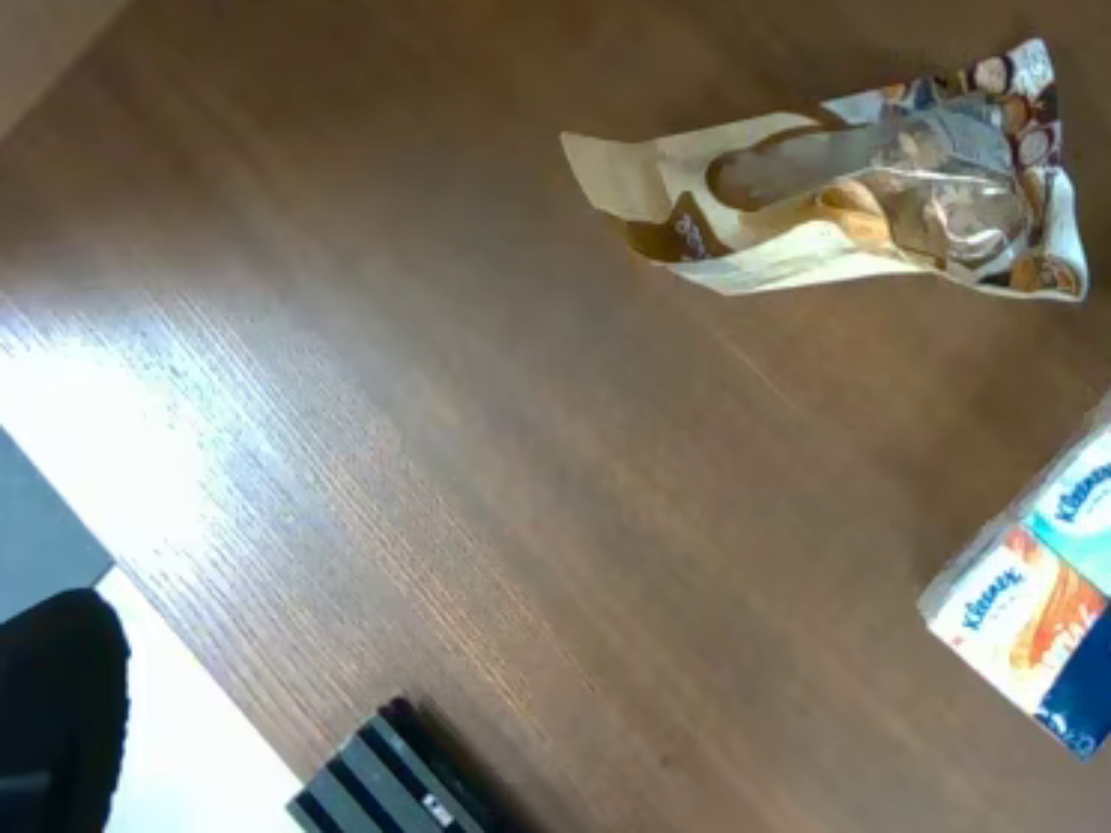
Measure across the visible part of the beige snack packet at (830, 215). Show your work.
Physical size: about 17.4 cm
Endpoints: (642, 254), (1061, 169)
Size in pixels = sqrt((1061 - 642)^2 + (254 - 169)^2) = 428 px
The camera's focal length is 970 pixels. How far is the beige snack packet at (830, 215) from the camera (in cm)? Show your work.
Depth = focal length * physical size / size in pixels = 970 * 17.4 / 428 = 39.4 cm
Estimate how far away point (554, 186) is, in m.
0.463
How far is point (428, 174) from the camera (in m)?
0.472
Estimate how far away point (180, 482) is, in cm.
47.0
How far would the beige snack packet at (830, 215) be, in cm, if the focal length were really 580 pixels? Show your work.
Depth = focal length * physical size / size in pixels = 580 * 17.4 / 428 = 23.6 cm
